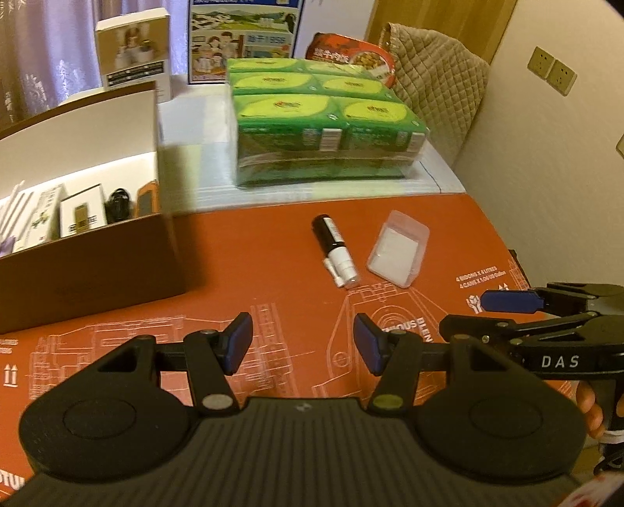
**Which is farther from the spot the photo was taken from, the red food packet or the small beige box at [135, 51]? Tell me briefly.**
Probably the red food packet.

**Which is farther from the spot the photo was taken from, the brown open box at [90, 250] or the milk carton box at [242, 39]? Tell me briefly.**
Probably the milk carton box.

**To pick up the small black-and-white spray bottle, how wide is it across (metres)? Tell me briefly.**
Close to 0.026 m.

